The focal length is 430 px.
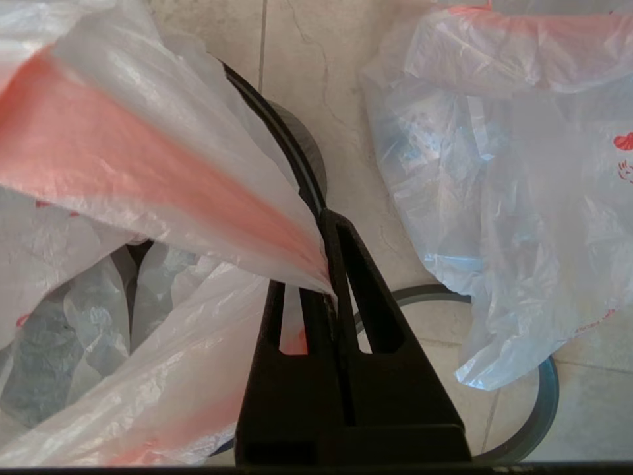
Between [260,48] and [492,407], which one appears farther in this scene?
[492,407]

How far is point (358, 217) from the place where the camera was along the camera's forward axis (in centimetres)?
46.6

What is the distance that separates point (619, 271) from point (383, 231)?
20.7cm

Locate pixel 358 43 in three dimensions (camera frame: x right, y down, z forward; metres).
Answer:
(0.039, -0.184, 0.407)

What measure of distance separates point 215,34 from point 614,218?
39.4cm

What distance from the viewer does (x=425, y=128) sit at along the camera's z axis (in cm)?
36.2

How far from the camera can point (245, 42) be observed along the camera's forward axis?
420mm

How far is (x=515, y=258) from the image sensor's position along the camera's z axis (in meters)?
0.33

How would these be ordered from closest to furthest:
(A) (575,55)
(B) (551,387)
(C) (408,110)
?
(A) (575,55), (C) (408,110), (B) (551,387)

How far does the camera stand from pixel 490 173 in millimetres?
345

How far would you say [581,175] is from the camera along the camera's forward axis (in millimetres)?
346

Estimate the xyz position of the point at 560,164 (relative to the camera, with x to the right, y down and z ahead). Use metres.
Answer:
(0.187, -0.056, 0.339)

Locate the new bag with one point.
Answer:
(78,198)

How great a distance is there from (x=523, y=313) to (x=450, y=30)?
0.23 metres

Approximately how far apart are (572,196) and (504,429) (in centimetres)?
31.7

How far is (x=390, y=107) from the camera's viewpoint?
37.6 centimetres

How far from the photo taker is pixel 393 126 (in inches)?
14.86

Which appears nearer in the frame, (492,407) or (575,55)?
(575,55)
